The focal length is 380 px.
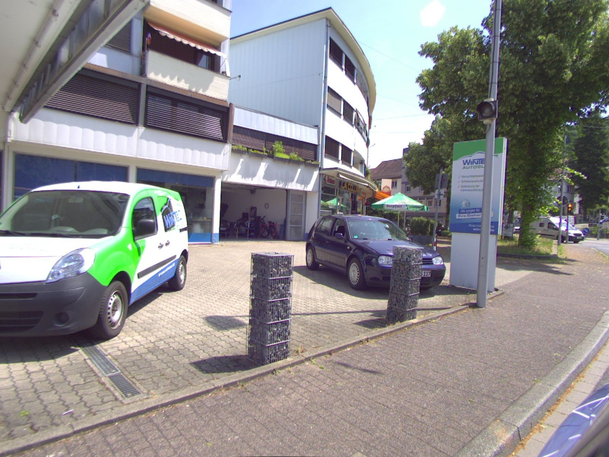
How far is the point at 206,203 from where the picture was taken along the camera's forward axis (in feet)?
53.7

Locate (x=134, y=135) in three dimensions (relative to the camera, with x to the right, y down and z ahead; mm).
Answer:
(-5904, -3098, 12773)

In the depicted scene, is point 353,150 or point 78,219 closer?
point 78,219

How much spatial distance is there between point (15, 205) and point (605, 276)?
46.1ft

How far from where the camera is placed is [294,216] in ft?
66.6

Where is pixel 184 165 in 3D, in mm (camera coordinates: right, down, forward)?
(-4826, -2433, 14894)

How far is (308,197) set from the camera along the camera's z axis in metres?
20.8

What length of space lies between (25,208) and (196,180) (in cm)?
1108

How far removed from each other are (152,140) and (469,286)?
435 inches

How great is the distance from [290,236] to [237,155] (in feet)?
17.6

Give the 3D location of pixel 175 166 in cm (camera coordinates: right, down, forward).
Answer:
(-511, -237, 1461)

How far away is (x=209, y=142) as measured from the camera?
14.8 meters

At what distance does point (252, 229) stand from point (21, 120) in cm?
1317

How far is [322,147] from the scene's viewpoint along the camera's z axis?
20.5 m

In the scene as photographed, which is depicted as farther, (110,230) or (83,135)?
(83,135)

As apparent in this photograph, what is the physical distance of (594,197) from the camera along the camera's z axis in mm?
81656

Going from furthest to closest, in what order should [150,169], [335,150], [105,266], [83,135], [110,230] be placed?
[335,150], [150,169], [83,135], [110,230], [105,266]

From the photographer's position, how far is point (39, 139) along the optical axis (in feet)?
35.6

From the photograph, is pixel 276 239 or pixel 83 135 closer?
pixel 83 135

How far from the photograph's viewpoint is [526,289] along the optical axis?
8604 millimetres

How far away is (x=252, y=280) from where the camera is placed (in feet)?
25.5

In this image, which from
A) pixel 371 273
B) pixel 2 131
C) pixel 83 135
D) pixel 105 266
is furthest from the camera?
pixel 83 135

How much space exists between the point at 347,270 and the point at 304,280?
0.93 m
